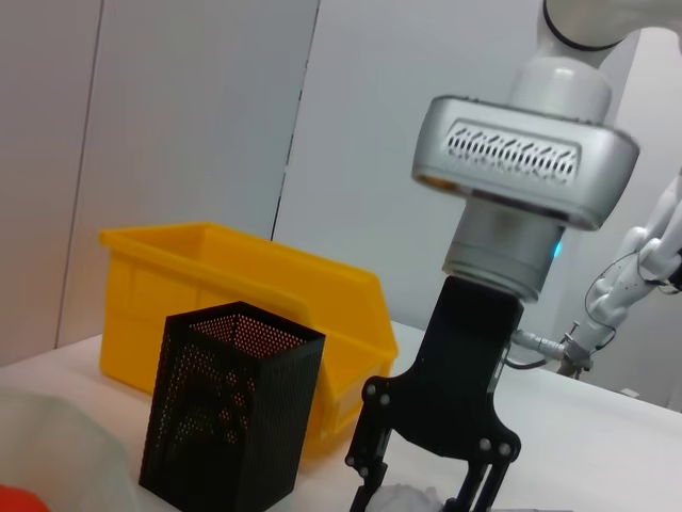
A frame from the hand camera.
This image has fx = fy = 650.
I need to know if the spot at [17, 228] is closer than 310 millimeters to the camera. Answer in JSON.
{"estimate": false}
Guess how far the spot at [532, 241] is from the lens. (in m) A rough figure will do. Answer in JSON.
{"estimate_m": 0.31}
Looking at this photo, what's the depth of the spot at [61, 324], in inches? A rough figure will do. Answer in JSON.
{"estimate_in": 22}
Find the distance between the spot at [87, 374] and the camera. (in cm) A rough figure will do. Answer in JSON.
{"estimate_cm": 53}
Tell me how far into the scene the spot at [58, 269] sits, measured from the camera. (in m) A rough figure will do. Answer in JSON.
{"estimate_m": 0.53}
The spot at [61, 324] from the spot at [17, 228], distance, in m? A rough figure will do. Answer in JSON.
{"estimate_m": 0.11}
